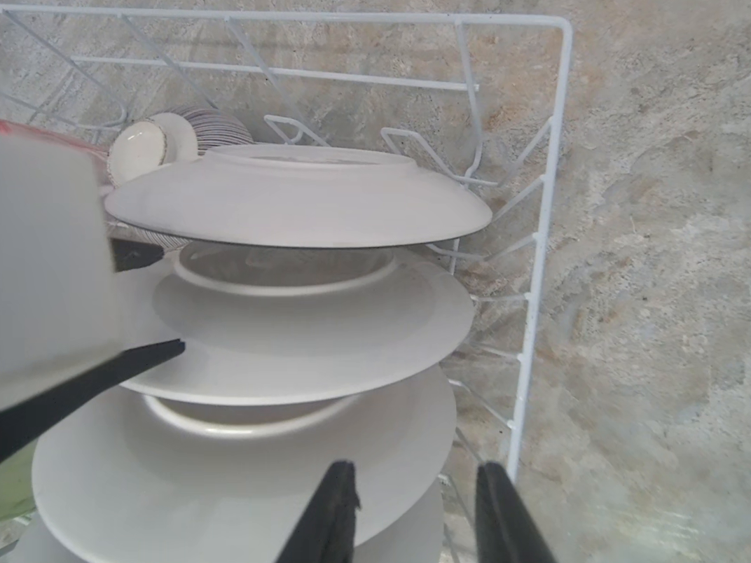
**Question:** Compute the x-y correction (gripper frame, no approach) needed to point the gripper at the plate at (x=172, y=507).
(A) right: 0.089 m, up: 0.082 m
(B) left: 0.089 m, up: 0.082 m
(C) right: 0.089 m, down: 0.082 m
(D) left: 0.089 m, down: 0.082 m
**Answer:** (D)

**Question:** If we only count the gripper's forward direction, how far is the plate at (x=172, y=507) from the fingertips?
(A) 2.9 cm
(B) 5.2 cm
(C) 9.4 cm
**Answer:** (B)

